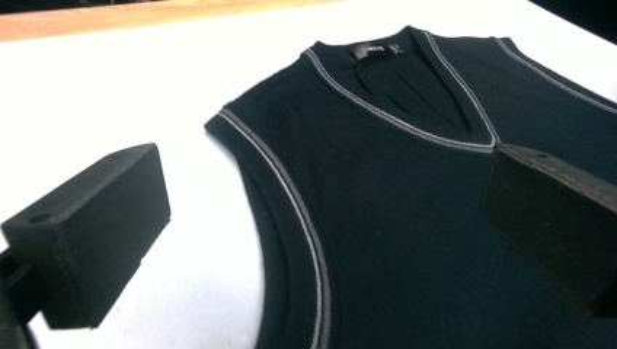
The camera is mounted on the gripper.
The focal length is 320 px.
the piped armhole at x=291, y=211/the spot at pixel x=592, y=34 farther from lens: the spot at pixel x=592, y=34
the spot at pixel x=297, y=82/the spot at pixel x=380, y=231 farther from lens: the spot at pixel x=297, y=82
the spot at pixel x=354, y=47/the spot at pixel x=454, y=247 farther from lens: the spot at pixel x=354, y=47
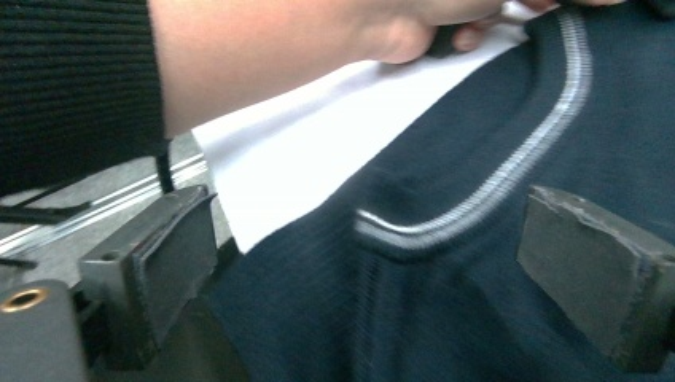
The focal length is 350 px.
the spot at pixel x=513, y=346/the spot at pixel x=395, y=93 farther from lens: the spot at pixel x=395, y=93
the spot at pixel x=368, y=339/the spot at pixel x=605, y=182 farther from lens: the spot at pixel x=605, y=182
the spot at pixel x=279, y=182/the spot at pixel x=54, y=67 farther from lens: the spot at pixel x=279, y=182
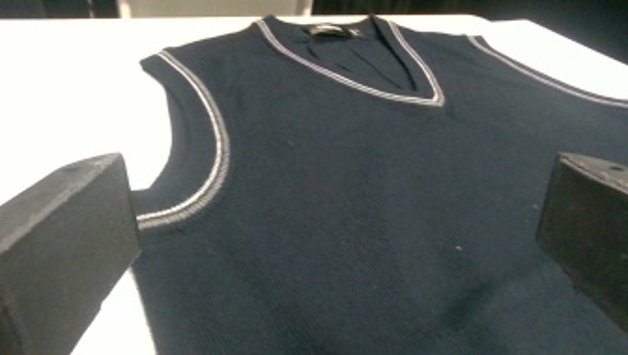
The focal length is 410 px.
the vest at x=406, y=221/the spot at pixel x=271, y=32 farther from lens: the spot at pixel x=271, y=32
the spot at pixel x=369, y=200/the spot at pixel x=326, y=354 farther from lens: the spot at pixel x=369, y=200
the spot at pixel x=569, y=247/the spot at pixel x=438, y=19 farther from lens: the spot at pixel x=438, y=19
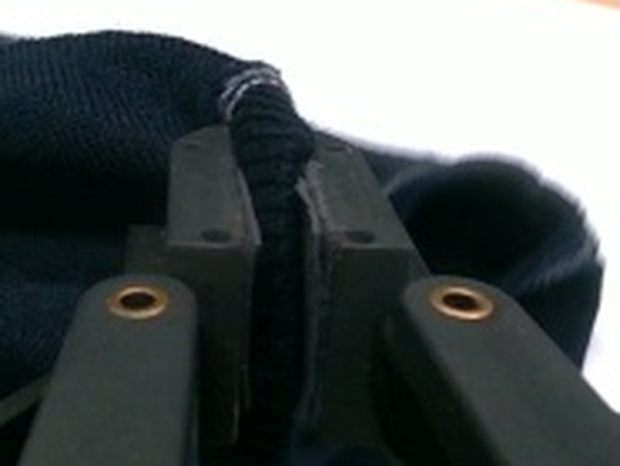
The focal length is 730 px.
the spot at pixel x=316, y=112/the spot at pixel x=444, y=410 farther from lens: the spot at pixel x=316, y=112
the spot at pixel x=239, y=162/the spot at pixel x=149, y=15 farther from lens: the spot at pixel x=149, y=15
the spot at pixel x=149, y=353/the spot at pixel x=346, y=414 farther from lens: the spot at pixel x=346, y=414
